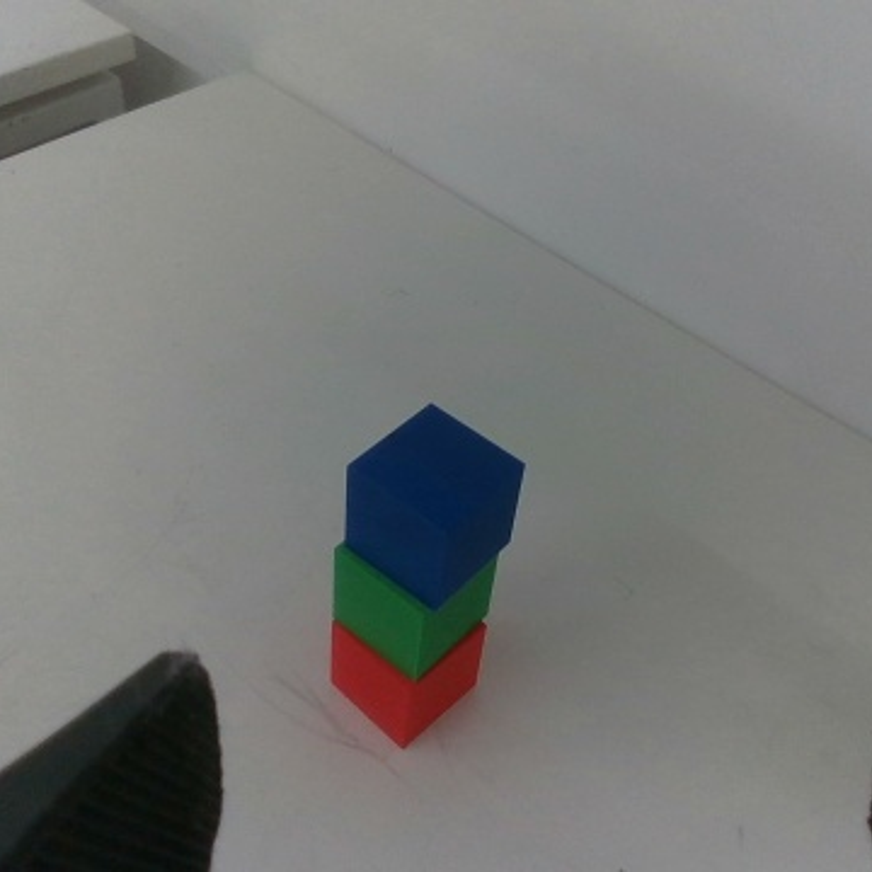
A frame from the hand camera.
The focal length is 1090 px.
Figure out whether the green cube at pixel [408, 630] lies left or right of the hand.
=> Left
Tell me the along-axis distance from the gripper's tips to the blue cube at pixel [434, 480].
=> 11.1 in
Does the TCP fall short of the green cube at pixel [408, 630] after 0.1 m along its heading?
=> Yes
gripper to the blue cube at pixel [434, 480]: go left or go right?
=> Left
